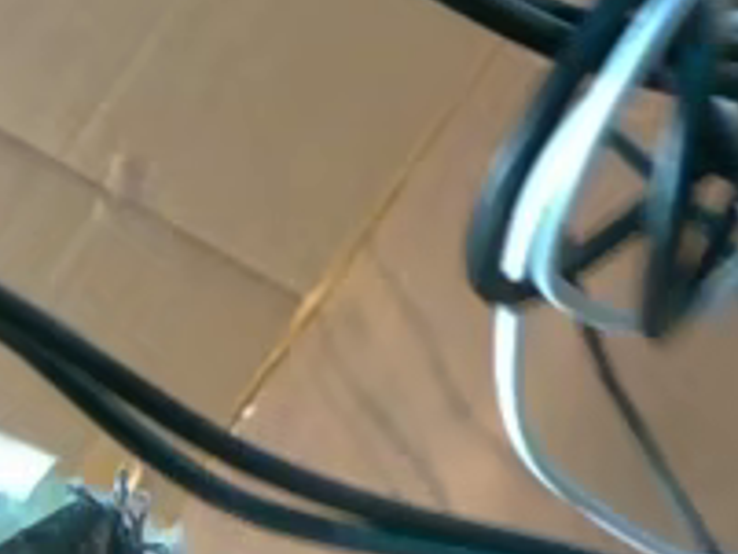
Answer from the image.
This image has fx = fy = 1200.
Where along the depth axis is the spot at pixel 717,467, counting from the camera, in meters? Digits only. 0.476
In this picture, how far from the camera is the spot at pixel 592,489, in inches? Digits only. 21.4
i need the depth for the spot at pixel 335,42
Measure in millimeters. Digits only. 930
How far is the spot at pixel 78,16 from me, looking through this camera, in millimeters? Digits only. 895
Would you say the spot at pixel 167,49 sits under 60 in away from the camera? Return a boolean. true
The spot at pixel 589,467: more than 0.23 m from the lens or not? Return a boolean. true
